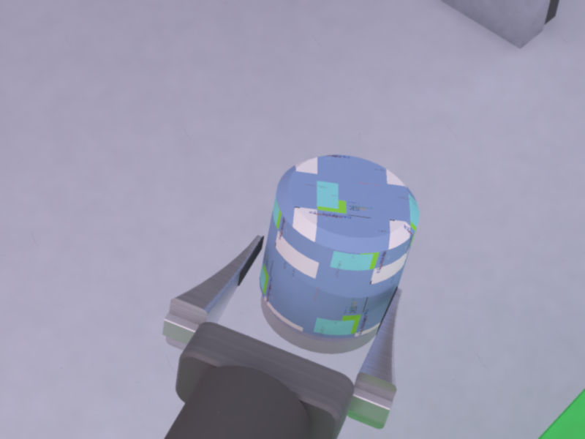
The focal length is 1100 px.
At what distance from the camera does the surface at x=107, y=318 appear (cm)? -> 184.4 centimeters
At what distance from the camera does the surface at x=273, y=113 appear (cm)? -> 213.2 centimeters
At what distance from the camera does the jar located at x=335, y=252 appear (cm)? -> 61.0 centimeters
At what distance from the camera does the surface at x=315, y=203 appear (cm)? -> 62.6 centimeters
